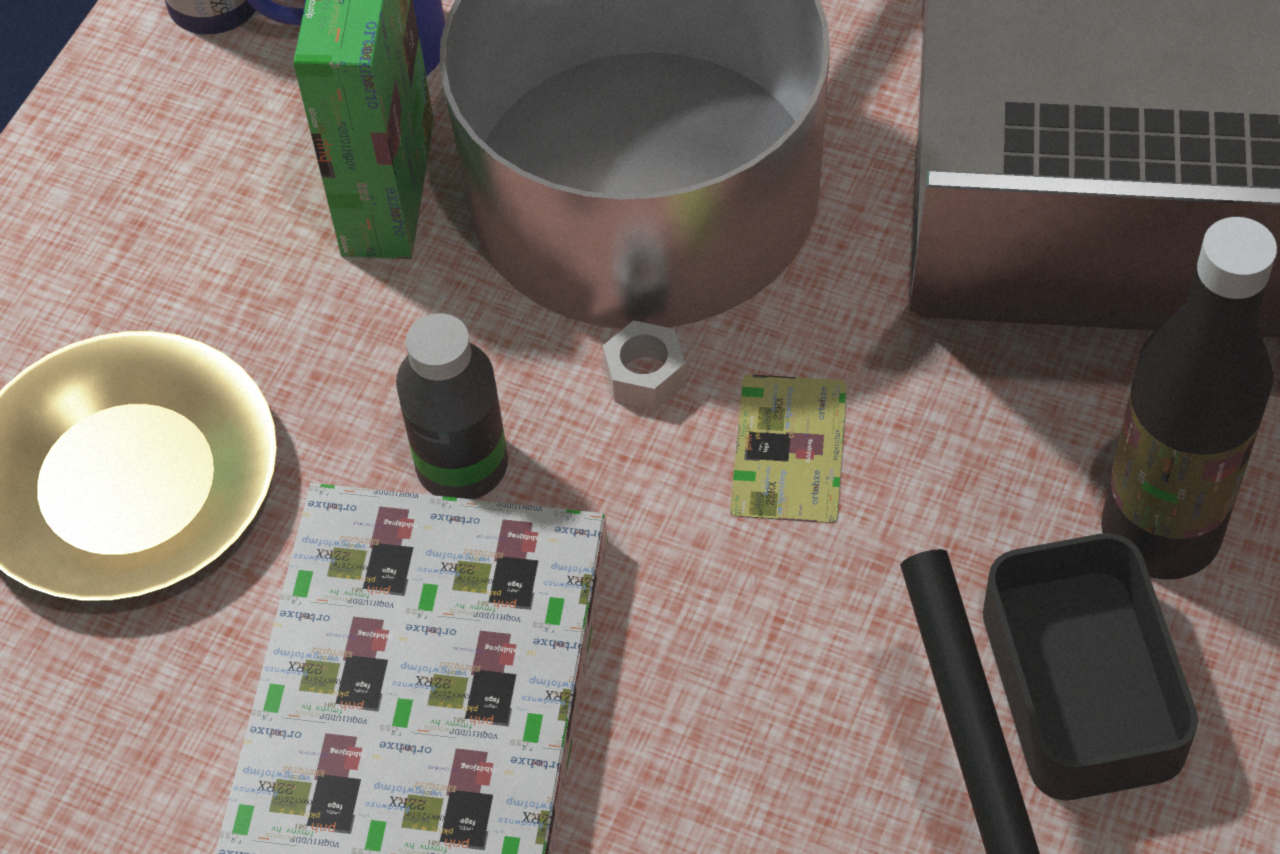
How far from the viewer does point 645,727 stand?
3.738ft

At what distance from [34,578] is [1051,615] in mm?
499

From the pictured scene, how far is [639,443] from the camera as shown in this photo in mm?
1227

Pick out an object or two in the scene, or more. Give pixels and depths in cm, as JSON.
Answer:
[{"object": "bottle", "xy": [1195, 409], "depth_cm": 105.0}, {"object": "tray", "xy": [1088, 667], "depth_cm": 114.3}]

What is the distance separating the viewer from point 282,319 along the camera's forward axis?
1.28 metres

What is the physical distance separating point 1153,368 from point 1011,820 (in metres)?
0.21

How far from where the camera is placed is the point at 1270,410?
4.005 feet

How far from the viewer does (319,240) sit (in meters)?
1.31

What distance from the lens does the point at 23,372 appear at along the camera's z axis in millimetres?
1243

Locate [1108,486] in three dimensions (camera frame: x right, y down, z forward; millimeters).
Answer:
(229, 29, 1169)

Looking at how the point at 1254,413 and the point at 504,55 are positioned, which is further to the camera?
the point at 504,55

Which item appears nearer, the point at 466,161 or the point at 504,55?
the point at 466,161

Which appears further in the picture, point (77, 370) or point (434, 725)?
point (77, 370)

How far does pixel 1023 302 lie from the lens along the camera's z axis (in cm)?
121.9

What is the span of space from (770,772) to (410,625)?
0.18 metres

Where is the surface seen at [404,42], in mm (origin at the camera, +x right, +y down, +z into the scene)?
(-123, -201, 1248)

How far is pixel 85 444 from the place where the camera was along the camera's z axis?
1236 mm

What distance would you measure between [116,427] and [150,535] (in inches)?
2.76
